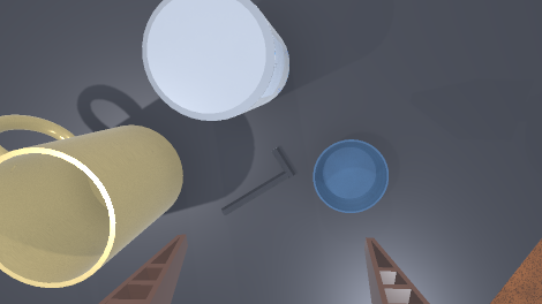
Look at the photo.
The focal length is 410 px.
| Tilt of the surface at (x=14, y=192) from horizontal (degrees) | 90 |
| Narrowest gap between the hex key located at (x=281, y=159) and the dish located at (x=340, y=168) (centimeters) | 1.9 |
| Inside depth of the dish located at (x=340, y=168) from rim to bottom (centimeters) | 1.3 |
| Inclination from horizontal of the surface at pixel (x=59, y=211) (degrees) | 90 |
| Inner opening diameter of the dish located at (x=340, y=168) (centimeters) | 5.5 |
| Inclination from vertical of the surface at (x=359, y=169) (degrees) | 90 |
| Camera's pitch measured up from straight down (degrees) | 12 |
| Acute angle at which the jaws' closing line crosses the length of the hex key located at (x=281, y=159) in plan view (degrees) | 33 |
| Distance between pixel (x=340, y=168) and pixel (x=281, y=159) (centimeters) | 4.7 |
